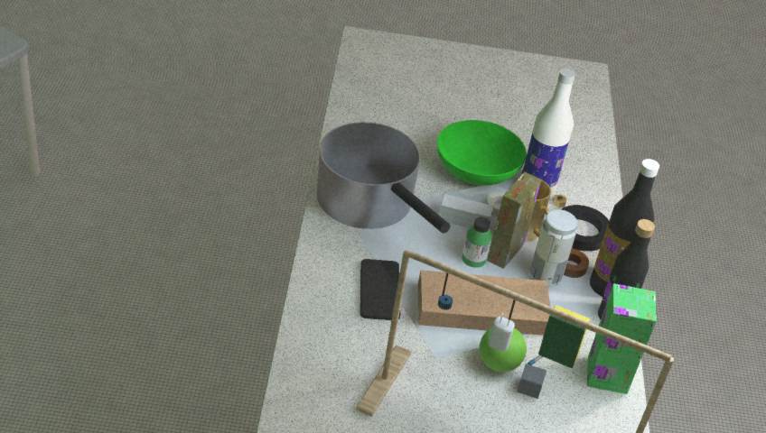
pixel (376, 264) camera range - 2.15 m
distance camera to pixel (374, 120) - 2.51 m
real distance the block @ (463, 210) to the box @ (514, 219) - 0.16 m
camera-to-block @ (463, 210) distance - 2.25 m
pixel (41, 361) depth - 2.89 m
